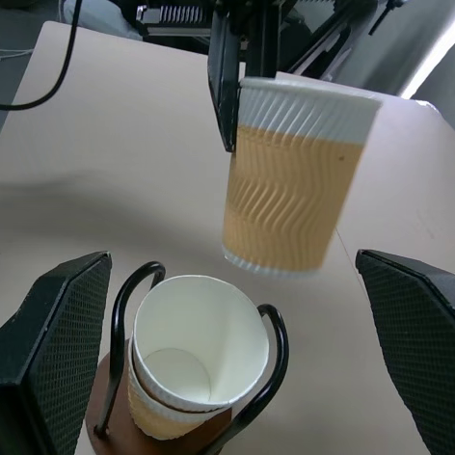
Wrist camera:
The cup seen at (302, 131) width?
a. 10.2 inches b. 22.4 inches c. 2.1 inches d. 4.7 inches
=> c
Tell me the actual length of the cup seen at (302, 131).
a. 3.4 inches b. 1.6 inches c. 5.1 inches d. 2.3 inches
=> a
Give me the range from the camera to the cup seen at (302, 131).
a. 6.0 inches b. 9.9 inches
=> a
